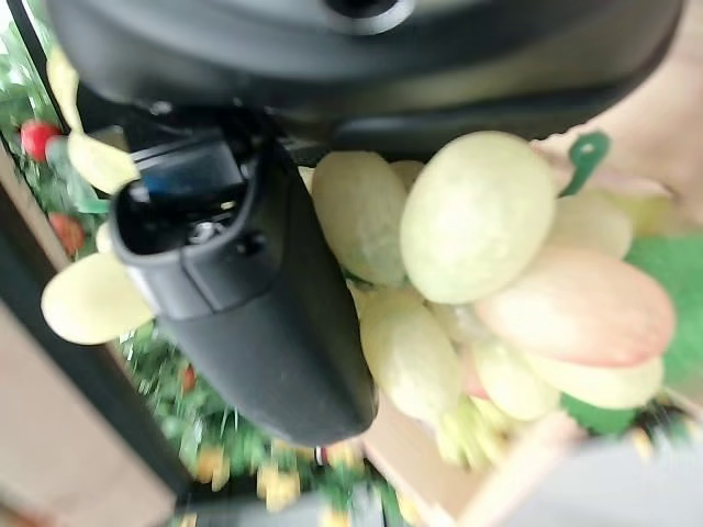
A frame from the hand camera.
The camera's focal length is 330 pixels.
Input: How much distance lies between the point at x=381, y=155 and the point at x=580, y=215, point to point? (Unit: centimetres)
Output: 5.0 cm.
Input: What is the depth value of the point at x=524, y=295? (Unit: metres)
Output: 0.062 m.
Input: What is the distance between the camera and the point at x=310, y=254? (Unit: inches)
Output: 2.6 in.
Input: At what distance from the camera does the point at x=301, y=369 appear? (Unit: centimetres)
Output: 6.8 cm.
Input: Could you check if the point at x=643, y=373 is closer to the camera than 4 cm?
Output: No.
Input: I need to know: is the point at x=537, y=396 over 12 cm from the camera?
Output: No.
